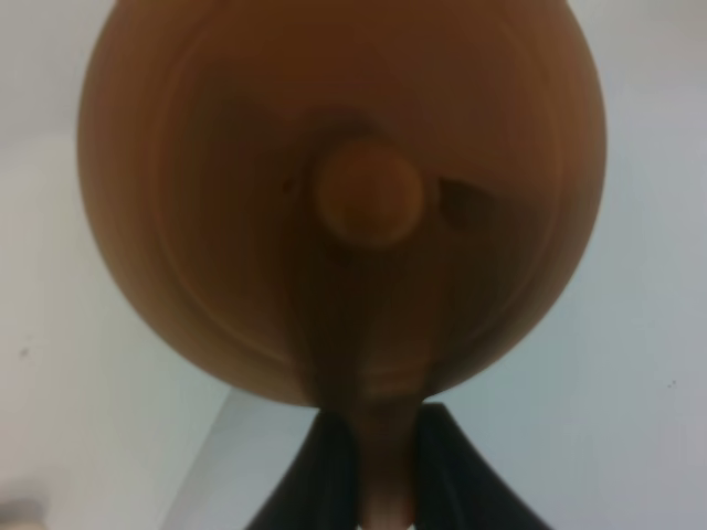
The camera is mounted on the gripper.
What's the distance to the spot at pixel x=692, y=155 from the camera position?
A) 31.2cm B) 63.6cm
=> A) 31.2cm
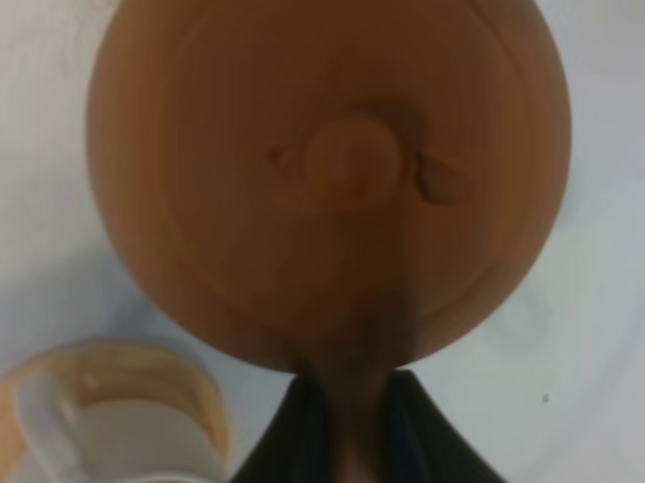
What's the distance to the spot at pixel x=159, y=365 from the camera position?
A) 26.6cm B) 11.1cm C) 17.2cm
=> C) 17.2cm
